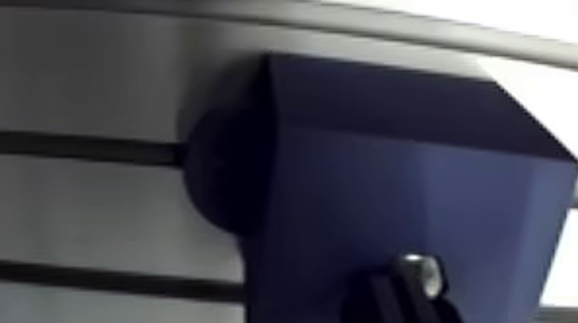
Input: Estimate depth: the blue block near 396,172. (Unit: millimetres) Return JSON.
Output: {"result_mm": 170}
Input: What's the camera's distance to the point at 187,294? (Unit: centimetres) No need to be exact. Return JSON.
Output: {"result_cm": 26}
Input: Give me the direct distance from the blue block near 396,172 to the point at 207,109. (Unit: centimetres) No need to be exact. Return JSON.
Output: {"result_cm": 8}
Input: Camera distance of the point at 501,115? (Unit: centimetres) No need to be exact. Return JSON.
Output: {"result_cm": 20}
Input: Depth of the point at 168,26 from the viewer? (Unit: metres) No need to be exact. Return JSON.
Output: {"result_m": 0.22}
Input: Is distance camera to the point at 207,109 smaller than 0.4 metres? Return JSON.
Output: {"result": true}
